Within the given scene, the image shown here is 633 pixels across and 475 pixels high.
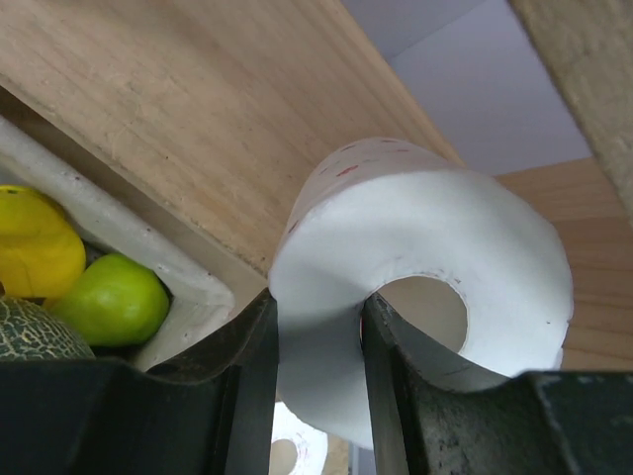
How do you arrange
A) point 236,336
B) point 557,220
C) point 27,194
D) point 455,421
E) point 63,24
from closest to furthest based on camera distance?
point 455,421
point 236,336
point 63,24
point 27,194
point 557,220

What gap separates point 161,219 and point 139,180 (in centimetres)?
4.7

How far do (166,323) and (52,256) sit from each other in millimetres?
94

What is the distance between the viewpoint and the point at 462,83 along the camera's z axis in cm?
49.8

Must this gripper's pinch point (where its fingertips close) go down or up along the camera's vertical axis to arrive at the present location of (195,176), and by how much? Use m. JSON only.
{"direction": "up", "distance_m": 0.056}

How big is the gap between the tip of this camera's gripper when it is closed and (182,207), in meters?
0.112

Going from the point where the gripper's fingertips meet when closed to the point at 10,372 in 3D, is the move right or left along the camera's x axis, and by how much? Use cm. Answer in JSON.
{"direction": "left", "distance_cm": 2.6}

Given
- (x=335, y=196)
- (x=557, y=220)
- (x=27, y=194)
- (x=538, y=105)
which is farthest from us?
(x=538, y=105)

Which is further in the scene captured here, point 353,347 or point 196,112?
point 196,112

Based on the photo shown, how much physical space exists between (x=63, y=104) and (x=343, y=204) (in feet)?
0.532

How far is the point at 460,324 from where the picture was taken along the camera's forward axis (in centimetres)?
13.4

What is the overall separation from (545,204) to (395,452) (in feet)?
1.031

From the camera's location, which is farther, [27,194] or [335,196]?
[27,194]

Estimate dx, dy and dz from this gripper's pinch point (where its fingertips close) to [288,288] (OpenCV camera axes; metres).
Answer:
(-0.010, -0.004, -0.025)

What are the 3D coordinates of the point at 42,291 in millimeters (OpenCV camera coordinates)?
(-207, 35, 282)

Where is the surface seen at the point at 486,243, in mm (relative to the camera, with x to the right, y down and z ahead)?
(49, 0, 118)

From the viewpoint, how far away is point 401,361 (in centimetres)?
7.5

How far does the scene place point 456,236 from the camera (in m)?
0.117

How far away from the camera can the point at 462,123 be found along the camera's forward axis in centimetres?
48.5

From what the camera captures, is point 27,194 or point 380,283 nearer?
point 380,283

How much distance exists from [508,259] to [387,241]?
0.039 meters

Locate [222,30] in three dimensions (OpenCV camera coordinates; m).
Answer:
(-0.062, -0.130, 0.235)

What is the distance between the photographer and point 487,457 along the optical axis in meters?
0.037

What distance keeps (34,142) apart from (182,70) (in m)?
0.089

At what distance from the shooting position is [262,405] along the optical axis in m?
0.093

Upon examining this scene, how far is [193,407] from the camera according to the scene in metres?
0.048

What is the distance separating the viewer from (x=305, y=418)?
0.143 m
